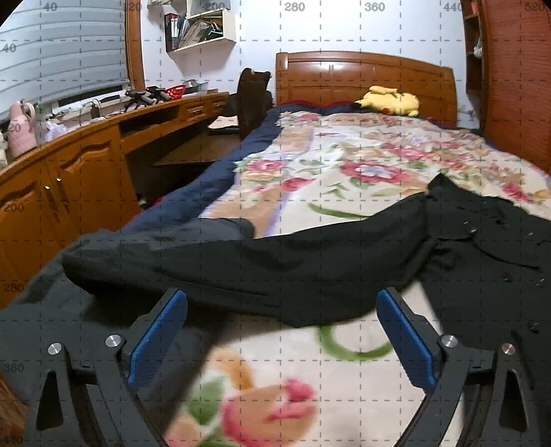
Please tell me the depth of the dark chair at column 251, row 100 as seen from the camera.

108.7 centimeters

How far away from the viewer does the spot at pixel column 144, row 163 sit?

103.8 centimeters

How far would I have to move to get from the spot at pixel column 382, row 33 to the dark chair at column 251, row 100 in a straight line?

115.1 centimeters

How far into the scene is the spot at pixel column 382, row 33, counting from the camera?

118.8 centimeters

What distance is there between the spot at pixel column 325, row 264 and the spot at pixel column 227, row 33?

179.1 centimeters

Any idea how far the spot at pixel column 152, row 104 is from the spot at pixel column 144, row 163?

34.8 centimeters

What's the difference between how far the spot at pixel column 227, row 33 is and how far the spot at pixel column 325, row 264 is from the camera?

104.3 centimeters

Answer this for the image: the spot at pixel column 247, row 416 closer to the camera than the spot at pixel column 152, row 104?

yes

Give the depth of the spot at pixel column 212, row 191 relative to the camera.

50.5 centimeters

